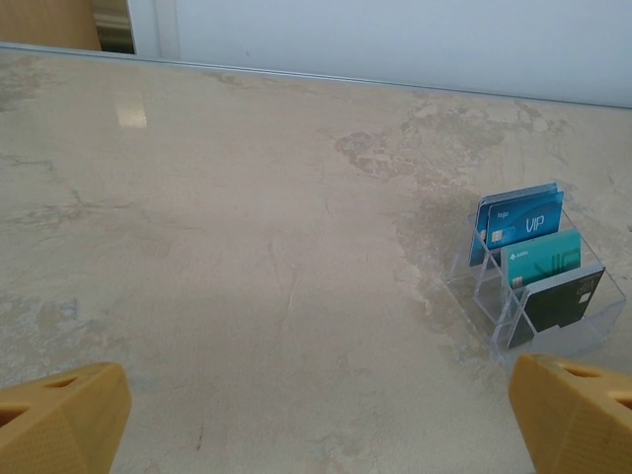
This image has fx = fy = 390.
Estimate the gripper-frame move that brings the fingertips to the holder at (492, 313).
You'd move 0.143 m to the right, 0.121 m down and 0.181 m forward.
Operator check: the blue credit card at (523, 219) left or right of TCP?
That's right.
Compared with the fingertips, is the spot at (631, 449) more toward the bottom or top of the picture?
The spot at (631, 449) is nearer the bottom of the picture than the fingertips.
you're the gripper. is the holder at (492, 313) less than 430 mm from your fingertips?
Yep.
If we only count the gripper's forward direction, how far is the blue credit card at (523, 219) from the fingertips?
0.223 m or so.
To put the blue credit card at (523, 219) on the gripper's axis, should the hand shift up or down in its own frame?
It's down.
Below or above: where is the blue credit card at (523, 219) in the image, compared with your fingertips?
In the image, the blue credit card at (523, 219) is above the fingertips.
